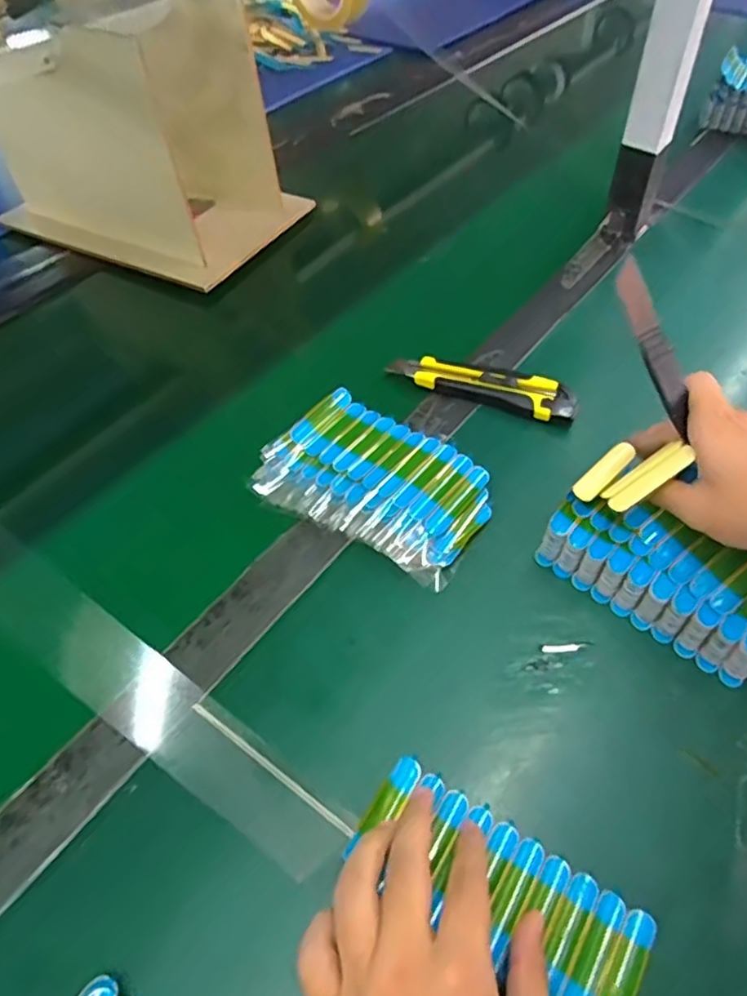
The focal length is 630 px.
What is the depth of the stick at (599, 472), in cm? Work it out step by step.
Edge pixels: (577, 498), (632, 445)
True size parallel to the image plane ≈ 5.5 cm
Apparent size = √((632 - 577)² + (498 - 445)²) = 76 px
Distance = focal length × true size / apparent size = 630 × 5.5 / 76 = 45.6 cm
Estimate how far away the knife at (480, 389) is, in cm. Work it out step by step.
Edge pixels: (395, 360), (576, 412)
True size parallel to the image plane ≈ 16.5 cm
Apparent size = √((576 - 395)² + (412 - 360)²) = 188 px
Distance = focal length × true size / apparent size = 630 × 16.5 / 188 = 55.3 cm
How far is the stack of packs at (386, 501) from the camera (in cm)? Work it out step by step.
Edge pixels: (280, 435), (474, 538)
True size parallel to the image plane ≈ 16.3 cm
Apparent size = √((474 - 280)² + (538 - 435)²) = 220 px
Distance = focal length × true size / apparent size = 630 × 16.3 / 220 = 46.7 cm
